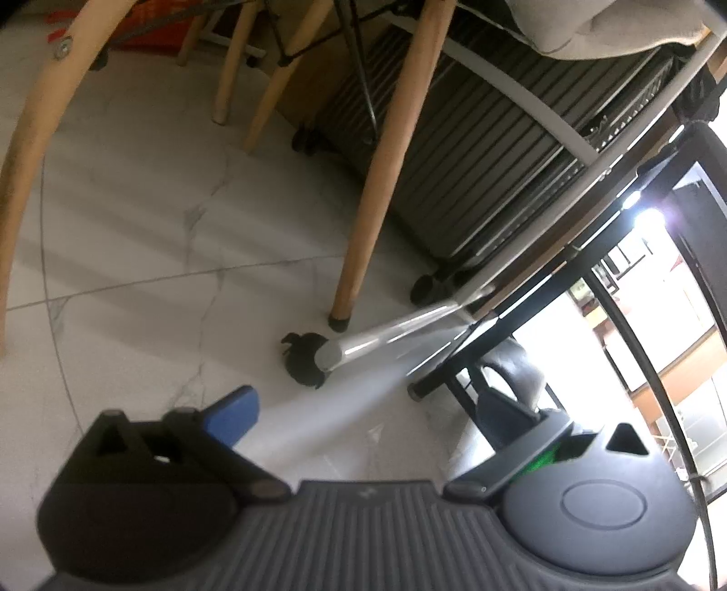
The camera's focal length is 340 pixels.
I need to know if pixel (301, 441) is closer than 40 centimetres to the camera.
(A) No
(B) Yes
Answer: B
Give me the direct distance from pixel (430, 104) to pixel (301, 441).
(A) 48.5 centimetres
(B) 73.2 centimetres
Answer: A
Say which is nearer to the lens: pixel (430, 104) or pixel (149, 172).
(A) pixel (149, 172)
(B) pixel (430, 104)
Answer: A
What's the depth to pixel (427, 430)?
(A) 37.7 centimetres
(B) 19.9 centimetres
(C) 135.8 centimetres
(D) 71.6 centimetres
Answer: A
What's the camera depth reading for pixel (574, 261)?
(A) 50.5 centimetres
(B) 26.5 centimetres
Answer: B
